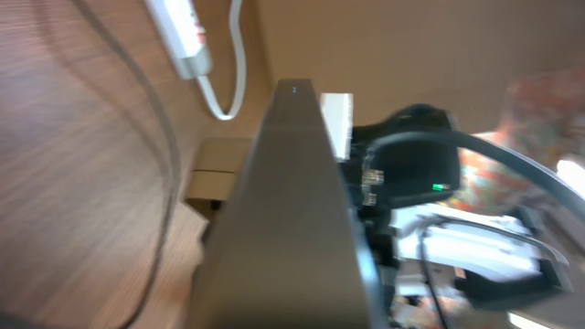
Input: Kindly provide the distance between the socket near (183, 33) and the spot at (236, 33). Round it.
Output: Approximately 25 cm.
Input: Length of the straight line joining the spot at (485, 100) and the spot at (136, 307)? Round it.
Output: Looks like 91 cm.
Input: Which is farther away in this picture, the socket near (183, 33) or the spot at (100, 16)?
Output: The socket near (183, 33).
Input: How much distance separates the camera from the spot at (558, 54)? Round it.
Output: It's 72 cm away.
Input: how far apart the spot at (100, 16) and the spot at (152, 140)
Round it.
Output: Around 12 cm, point to point.
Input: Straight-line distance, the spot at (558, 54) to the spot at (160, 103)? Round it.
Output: My estimate is 92 cm.
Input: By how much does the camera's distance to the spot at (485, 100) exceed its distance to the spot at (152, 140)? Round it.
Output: I'd say 48 cm.
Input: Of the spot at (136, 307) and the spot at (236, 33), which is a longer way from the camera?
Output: That would be the spot at (236, 33).
